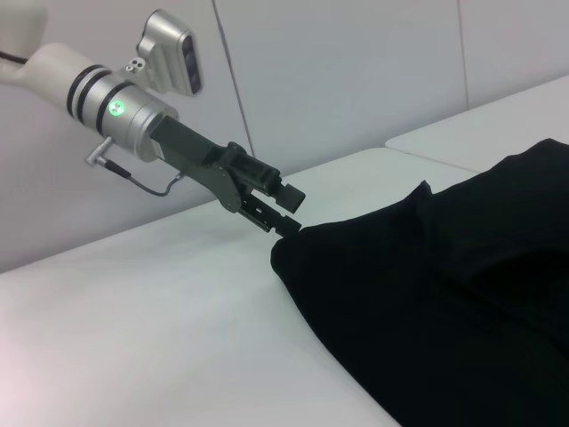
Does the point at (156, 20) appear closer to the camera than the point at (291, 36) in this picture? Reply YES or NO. YES
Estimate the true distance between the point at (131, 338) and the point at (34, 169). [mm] 340 mm
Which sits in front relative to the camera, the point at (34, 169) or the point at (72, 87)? the point at (72, 87)
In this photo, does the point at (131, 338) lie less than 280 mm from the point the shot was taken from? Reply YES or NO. NO
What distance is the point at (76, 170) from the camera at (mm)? 723 mm
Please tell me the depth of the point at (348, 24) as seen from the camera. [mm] 798 mm
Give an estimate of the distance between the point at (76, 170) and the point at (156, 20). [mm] 294 mm
